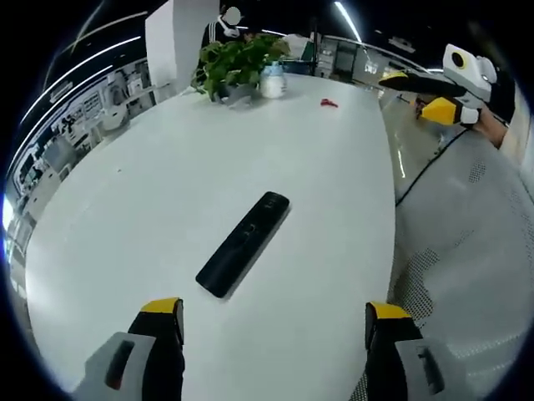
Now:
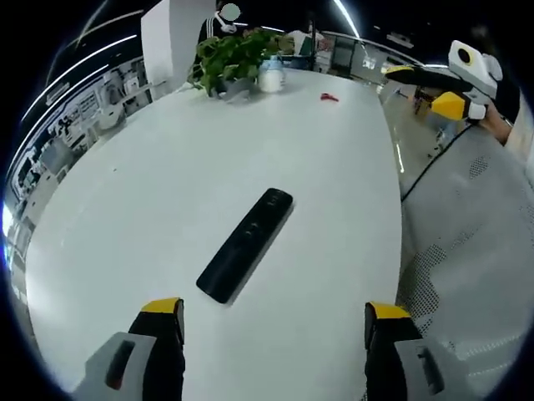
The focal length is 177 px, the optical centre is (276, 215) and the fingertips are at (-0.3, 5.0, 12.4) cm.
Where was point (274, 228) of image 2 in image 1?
[271, 229]
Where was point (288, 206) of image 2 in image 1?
[284, 209]
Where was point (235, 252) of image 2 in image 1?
[233, 251]
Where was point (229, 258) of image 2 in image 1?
[228, 257]
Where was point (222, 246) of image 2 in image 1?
[221, 245]
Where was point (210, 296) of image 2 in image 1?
[208, 290]
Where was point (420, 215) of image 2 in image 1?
[415, 219]
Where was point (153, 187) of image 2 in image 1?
[156, 189]
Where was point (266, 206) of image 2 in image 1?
[264, 209]
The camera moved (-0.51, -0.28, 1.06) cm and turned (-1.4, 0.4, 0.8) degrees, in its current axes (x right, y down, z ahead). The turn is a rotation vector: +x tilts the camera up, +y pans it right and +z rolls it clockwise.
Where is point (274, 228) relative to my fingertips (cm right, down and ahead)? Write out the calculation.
In image 1: (271, 229)
Lens distortion: small
Without the rotation = (271, 229) rotated by (1.4, -0.4, -0.8) degrees = (270, 225)
Shift in x = 270 − 274 = -4 px, too small to triangulate
Depth ≈ 19.7 cm
Right of the camera = (x − centre x) × depth ÷ focal length = (274 − 276) × 19.7 ÷ 177 = -0.2 cm
Down from the camera = (y − centre y) × depth ÷ focal length = (228 − 215) × 19.7 ÷ 177 = 1.4 cm
Offset = (right, down, depth) − fingertips = (-0.2, 1.4, 19.7) − (-0.3, 5.0, 12.4) = (0.1, -3.6, 7.3) cm
Would closing now pinch that exact spot? no
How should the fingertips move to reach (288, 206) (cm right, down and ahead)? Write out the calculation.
In image 1: (284, 209)
Lens distortion: small
Without the rotation = (284, 209) rotated by (1.4, -0.4, -0.8) degrees = (283, 205)
Shift in x = 283 − 288 = -5 px, too small to triangulate
Depth ≈ 21.4 cm
Right of the camera = (x − centre x) × depth ÷ focal length = (288 − 276) × 21.4 ÷ 177 = 1.5 cm
Down from the camera = (y − centre y) × depth ÷ focal length = (206 − 215) × 21.4 ÷ 177 = -1.1 cm
Offset = (right, down, depth) − fingertips = (1.5, -1.1, 21.4) − (-0.3, 5.0, 12.4) = (1.8, -6.1, 9.0) cm
Would closing now pinch that exact spot? no
